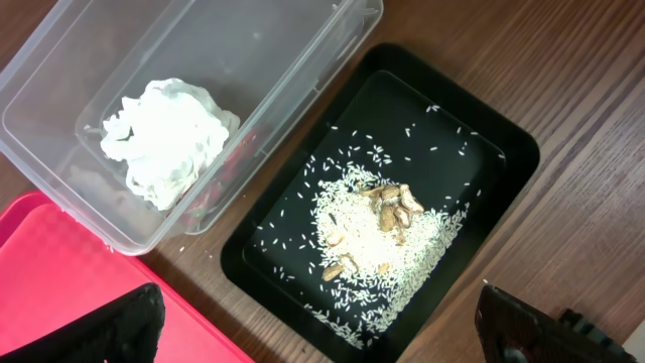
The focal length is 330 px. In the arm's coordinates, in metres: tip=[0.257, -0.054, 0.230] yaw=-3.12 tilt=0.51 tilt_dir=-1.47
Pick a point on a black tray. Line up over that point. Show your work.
Black tray: at (395, 86)
Where the gripper would land: (330, 234)
Error right in the image: about 0.065 m
Error up in the image: about 0.153 m
Image right, in the arm's axes = (cos(yaw), sin(yaw)) = (cos(-3.12), sin(-3.12)) = (-1.000, -0.022)
Image up, in the arm's axes = (-sin(yaw), cos(yaw)) = (0.022, -1.000)
Move = error right * image right + error up * image up = 0.065 * (-1.000, -0.022) + 0.153 * (0.022, -1.000) = (-0.062, -0.154) m
New position = tip + move = (0.257, -0.054) + (-0.062, -0.154) = (0.195, -0.208) m
Length of the move = sqrt((-0.062)^2 + (-0.154)^2) = 0.166 m
Lined up already (within 0.02 m)? 0.166 >= 0.02, so no
